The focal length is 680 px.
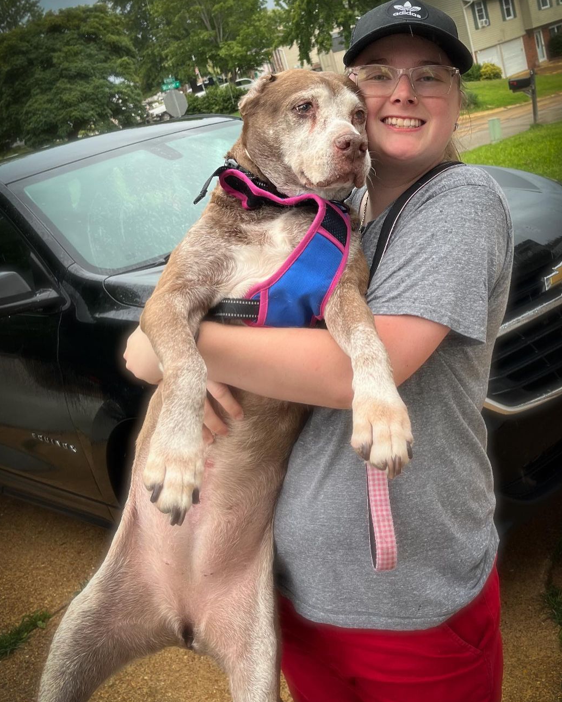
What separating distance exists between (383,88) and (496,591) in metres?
1.37

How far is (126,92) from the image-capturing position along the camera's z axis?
96.0 ft

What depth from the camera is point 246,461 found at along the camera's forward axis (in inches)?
79.8

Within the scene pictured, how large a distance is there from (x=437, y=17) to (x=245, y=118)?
0.84 m

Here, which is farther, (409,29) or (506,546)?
(506,546)

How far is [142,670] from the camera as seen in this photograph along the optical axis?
2.99 m

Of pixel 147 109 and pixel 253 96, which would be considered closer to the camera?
pixel 253 96

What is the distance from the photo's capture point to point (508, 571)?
9.81 ft

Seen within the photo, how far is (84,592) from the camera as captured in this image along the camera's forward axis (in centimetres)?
212

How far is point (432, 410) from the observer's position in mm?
1616

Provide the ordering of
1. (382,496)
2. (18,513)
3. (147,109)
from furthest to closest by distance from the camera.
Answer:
(147,109)
(18,513)
(382,496)

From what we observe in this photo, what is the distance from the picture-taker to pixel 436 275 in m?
1.47

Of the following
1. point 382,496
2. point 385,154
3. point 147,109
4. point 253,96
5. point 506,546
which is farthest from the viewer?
point 147,109

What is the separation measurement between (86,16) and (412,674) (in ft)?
112

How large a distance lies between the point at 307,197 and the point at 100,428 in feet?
4.83

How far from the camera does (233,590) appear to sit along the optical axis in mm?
2058

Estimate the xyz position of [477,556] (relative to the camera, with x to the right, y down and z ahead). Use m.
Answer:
(0.48, 0.50, 1.67)

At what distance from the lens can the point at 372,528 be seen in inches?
59.9

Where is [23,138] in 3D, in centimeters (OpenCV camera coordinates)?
(-1093, -903, 2908)

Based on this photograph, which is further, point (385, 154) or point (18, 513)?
point (18, 513)

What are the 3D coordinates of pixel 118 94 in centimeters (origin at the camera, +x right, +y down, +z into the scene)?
(-696, -1098, 2927)

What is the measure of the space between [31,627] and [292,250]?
98.5 inches

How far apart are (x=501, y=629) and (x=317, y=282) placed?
5.74ft
